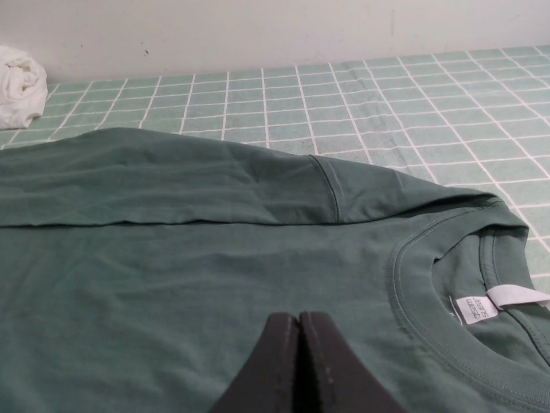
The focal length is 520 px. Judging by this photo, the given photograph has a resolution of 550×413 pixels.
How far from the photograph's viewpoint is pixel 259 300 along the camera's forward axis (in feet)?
1.132

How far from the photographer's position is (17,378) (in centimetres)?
30.2

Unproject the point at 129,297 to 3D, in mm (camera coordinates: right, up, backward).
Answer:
(-99, -62, -355)

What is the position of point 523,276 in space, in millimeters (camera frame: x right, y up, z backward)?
(165, -47, -344)

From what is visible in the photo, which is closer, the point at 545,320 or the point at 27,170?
the point at 545,320

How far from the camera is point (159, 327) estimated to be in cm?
33.0

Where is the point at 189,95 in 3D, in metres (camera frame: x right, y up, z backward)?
(-0.113, 0.146, -0.690)

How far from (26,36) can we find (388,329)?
2.194ft

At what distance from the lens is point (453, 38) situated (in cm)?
74.6

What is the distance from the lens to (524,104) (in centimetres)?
58.8

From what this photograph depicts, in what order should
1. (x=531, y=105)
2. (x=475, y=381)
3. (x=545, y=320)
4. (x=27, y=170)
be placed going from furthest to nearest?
(x=531, y=105) → (x=27, y=170) → (x=545, y=320) → (x=475, y=381)

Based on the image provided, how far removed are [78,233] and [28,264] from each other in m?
0.046

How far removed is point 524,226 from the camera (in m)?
0.382

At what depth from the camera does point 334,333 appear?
10.2cm

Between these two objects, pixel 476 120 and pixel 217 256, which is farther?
pixel 476 120

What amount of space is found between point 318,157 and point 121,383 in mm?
250

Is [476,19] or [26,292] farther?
[476,19]

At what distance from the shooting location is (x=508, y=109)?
579 mm

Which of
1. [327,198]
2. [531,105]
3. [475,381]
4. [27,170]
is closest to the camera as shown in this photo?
[475,381]

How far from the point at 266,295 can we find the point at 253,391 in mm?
269

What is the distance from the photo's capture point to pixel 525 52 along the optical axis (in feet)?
2.437

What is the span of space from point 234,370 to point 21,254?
20.9 cm

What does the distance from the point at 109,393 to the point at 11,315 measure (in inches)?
4.18
